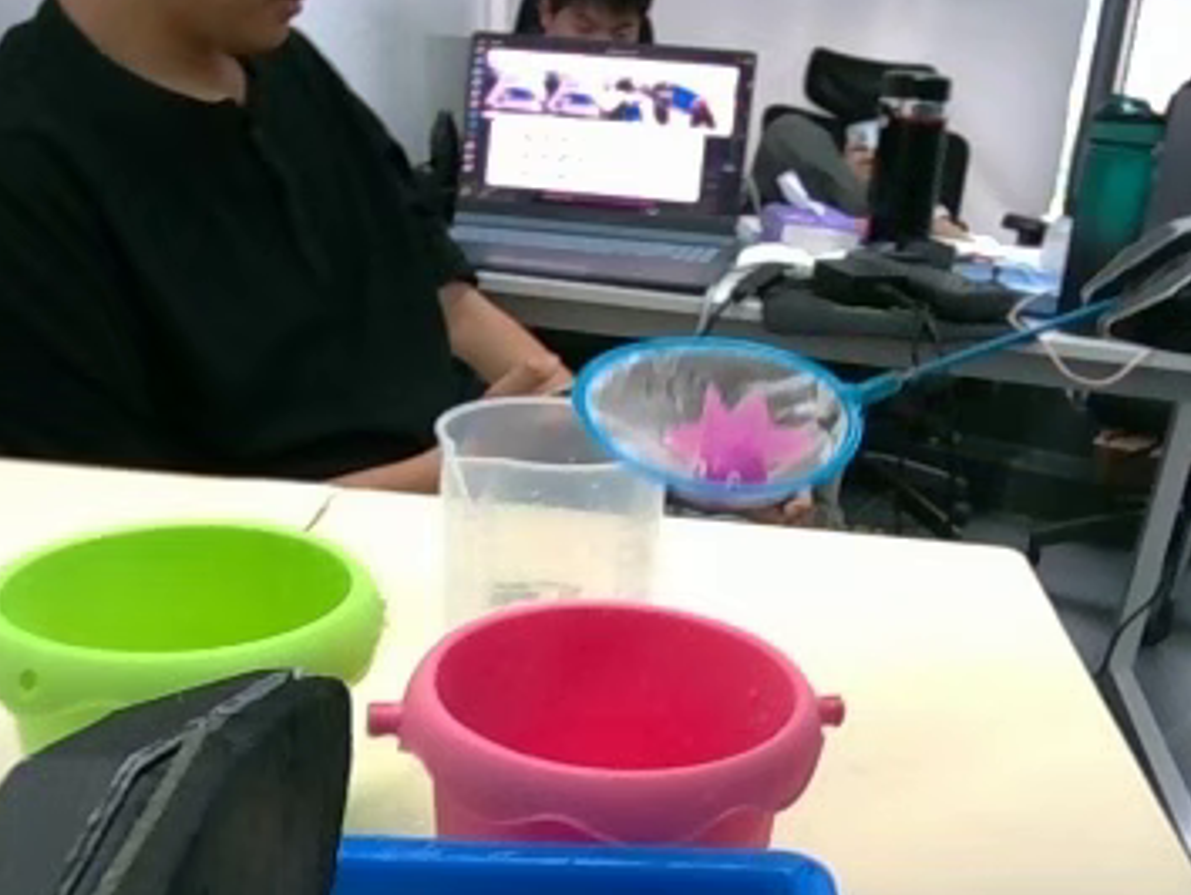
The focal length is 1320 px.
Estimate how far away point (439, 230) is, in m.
1.103
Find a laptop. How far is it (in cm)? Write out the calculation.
Position in the image: (600, 149)
Endpoints: (462, 149), (746, 174)
Size in pixels = √((746 - 462)² + (174 - 149)²) = 285 px
Actual size ≈ 30.0 cm
Depth = focal length × actual size / size in pixels = 1320 × 30.0 / 285 = 138.9 cm
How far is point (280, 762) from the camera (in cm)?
8.2
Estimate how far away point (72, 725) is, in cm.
34.8
